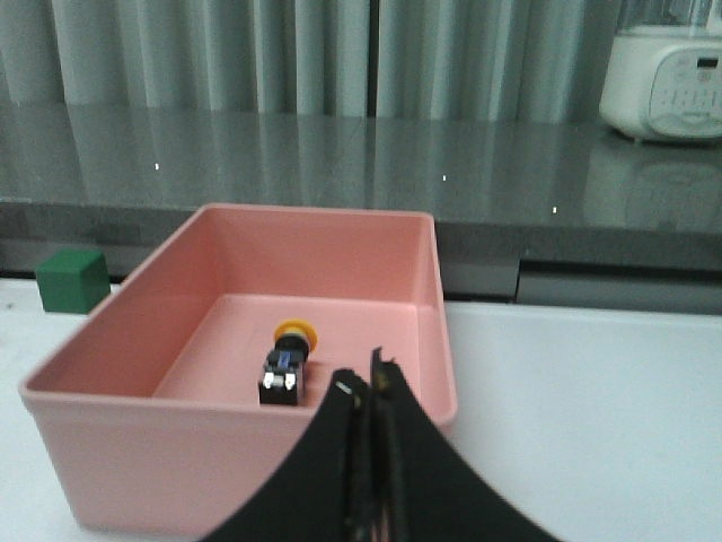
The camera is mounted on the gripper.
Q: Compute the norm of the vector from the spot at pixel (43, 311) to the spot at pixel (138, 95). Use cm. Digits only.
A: 75.6
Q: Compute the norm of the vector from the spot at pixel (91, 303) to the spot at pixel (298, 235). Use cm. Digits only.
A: 22.5
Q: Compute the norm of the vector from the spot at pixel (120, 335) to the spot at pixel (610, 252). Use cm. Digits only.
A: 46.9
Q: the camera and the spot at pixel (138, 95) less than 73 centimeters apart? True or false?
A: false
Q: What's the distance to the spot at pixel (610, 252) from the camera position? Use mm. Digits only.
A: 575
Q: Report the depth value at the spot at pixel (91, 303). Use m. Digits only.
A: 0.580
